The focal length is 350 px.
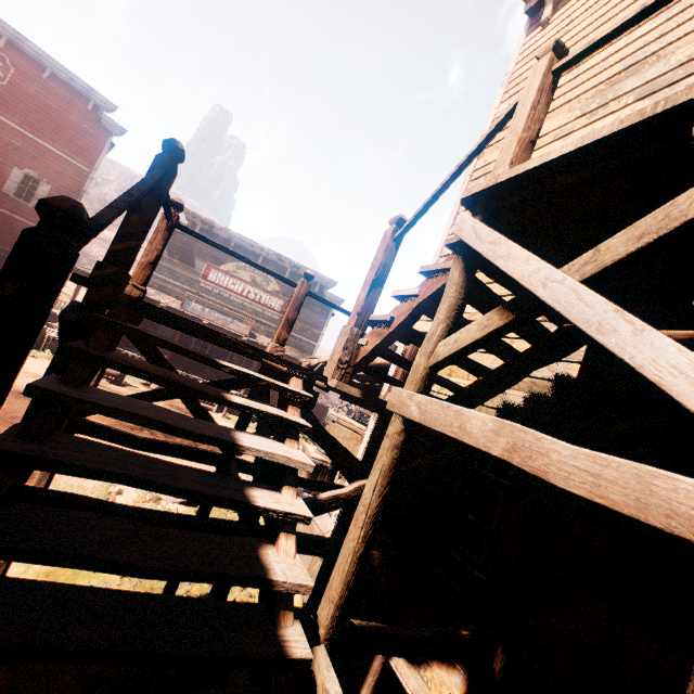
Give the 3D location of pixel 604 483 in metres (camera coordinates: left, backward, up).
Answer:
(-0.80, -1.07, -0.42)

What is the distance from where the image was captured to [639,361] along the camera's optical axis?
1.07 m

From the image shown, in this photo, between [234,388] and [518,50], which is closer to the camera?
[234,388]

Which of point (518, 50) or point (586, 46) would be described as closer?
point (586, 46)

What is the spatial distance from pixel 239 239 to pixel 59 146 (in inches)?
403

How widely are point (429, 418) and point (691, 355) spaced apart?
105 cm

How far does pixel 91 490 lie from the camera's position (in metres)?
5.91

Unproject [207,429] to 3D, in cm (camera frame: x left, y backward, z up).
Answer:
(84, -209, -50)

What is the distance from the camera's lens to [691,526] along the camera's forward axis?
875 millimetres

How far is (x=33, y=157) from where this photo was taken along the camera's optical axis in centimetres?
1766

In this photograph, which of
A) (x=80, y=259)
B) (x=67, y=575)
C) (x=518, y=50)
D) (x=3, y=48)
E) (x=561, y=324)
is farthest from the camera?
(x=80, y=259)

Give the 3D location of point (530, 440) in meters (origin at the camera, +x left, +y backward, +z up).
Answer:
(-0.70, -1.32, -0.36)

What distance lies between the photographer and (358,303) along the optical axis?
3238mm

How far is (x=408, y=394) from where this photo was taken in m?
2.03

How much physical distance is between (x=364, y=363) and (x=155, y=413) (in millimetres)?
1707

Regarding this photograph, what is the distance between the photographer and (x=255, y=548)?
1.89m

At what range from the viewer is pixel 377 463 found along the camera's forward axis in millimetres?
2049

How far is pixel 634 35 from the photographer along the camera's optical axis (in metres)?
4.30

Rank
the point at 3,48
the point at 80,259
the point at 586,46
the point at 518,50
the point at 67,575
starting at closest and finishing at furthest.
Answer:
the point at 586,46, the point at 67,575, the point at 518,50, the point at 3,48, the point at 80,259

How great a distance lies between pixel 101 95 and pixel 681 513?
2671cm

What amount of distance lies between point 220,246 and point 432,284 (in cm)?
261

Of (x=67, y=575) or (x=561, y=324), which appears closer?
(x=561, y=324)

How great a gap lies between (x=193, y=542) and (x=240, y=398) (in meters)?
0.95
